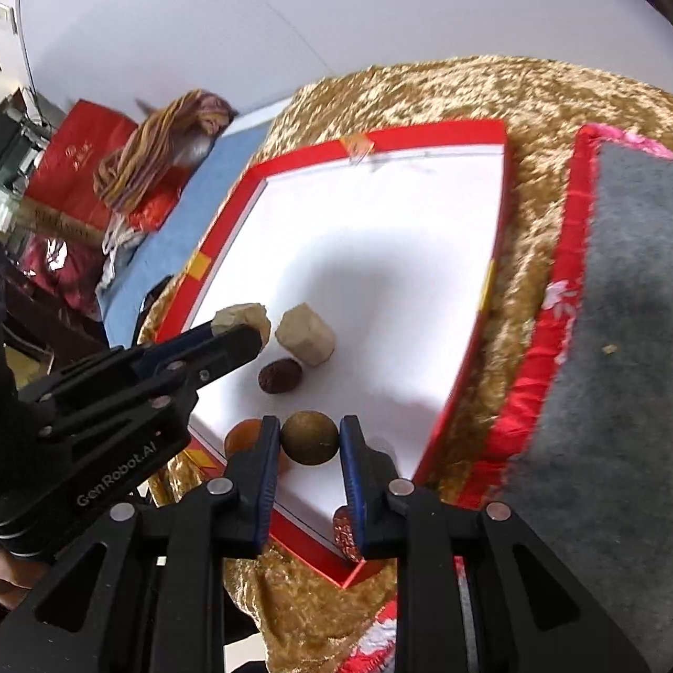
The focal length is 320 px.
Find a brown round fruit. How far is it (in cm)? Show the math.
Location: (309, 434)
Opposite edges: (310, 411), (310, 465)
Size in pixels = 465 − 411 = 54 px
Real size ≈ 2.0 cm
Depth = focal length × real size / size in pixels = 320 × 2.0 / 54 = 11.9 cm
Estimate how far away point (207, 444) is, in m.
0.219
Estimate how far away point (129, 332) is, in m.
0.417
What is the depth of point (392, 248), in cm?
18.5
